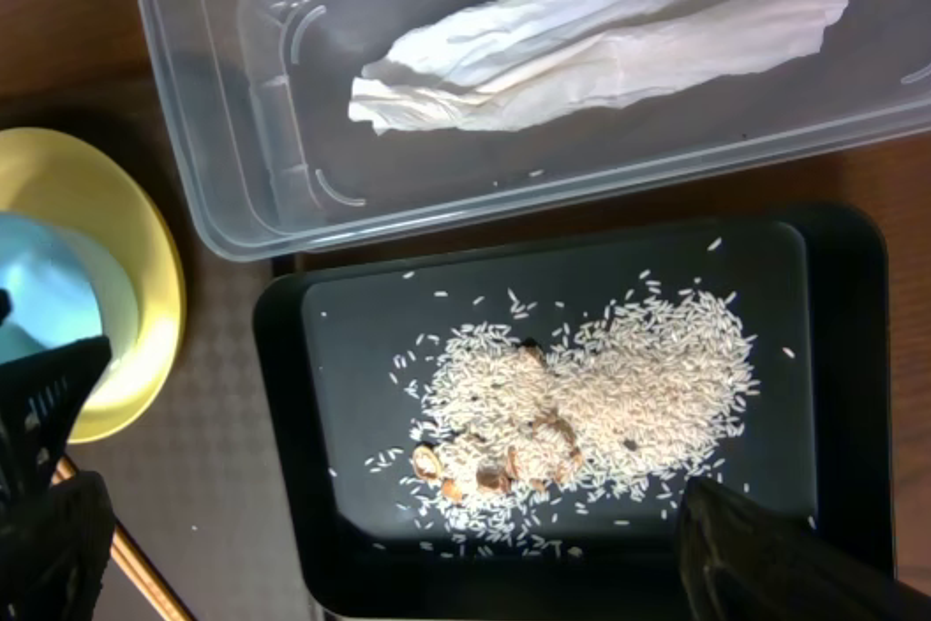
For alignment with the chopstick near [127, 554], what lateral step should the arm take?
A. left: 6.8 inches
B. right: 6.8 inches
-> A
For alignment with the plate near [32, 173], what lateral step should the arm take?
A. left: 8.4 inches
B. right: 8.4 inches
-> A
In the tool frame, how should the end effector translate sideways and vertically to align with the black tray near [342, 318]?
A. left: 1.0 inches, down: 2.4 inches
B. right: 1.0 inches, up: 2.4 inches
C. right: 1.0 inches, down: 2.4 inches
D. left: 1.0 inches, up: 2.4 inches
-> A
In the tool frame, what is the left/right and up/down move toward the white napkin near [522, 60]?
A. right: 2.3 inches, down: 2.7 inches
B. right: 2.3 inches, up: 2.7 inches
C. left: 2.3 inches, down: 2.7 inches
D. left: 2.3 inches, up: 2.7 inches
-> B
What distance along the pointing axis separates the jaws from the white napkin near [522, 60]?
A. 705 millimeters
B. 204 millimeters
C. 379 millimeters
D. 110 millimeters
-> B
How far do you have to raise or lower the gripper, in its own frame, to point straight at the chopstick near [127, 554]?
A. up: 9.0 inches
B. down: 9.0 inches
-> B
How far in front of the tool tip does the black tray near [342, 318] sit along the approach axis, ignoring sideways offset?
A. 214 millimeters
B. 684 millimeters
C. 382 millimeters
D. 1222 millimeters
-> A
